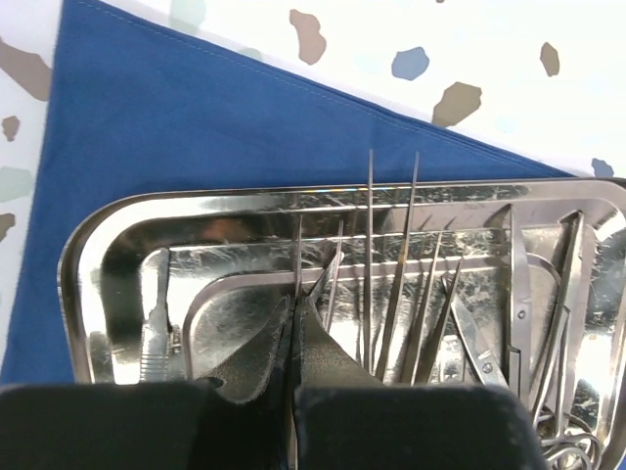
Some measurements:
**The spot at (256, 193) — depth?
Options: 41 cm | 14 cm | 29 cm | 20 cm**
14 cm

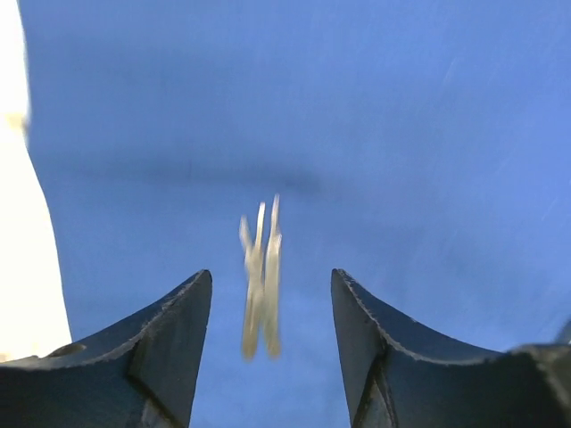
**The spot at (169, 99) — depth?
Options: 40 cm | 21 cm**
21 cm

